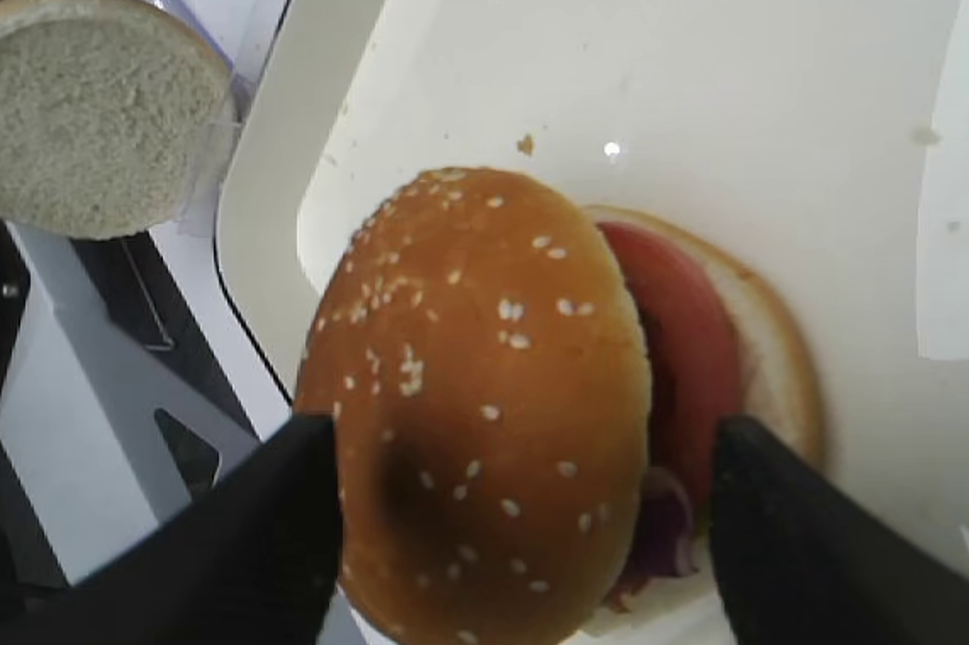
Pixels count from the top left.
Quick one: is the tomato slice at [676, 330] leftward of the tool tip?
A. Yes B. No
B
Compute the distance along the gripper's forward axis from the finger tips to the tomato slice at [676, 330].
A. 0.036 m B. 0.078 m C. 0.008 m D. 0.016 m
A
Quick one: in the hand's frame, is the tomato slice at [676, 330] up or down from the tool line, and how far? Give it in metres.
Up 0.006 m.
